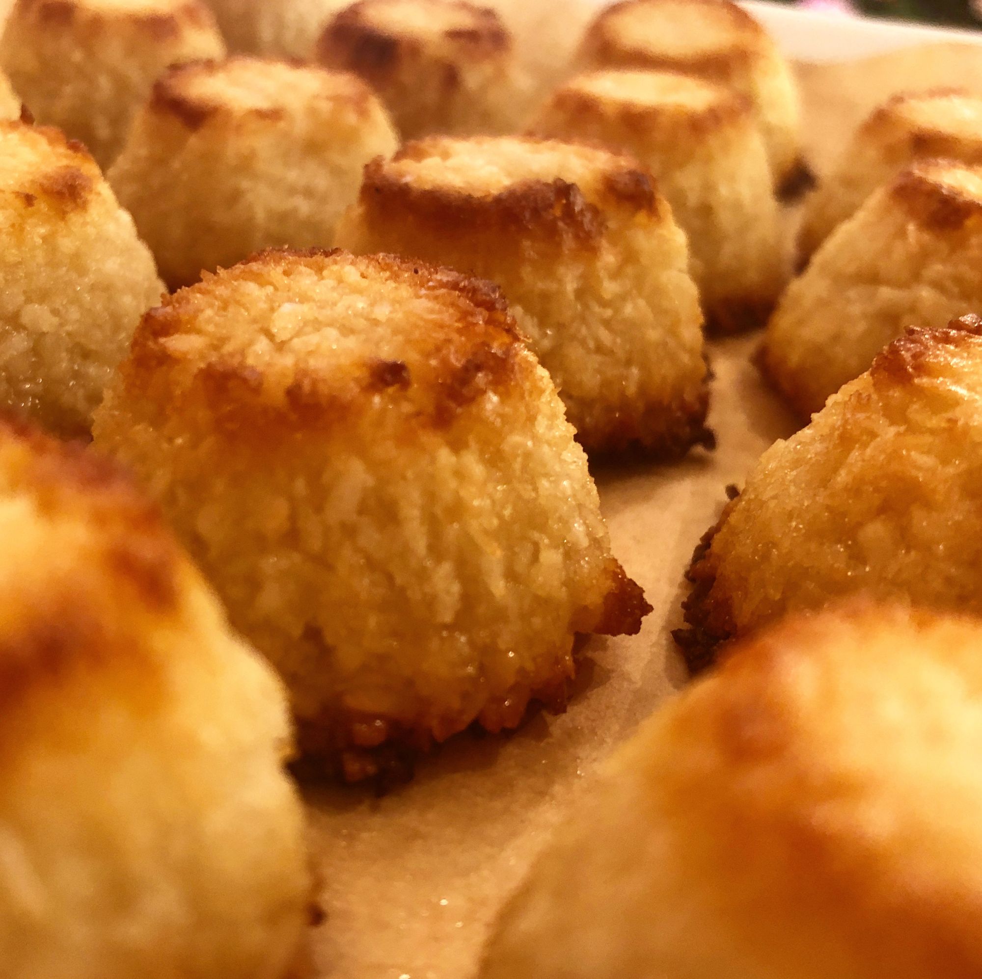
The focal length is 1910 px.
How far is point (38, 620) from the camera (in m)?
0.114
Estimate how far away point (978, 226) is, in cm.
19.5
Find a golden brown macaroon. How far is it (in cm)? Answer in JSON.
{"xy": [374, 491], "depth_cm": 15.1}
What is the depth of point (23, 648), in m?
0.113
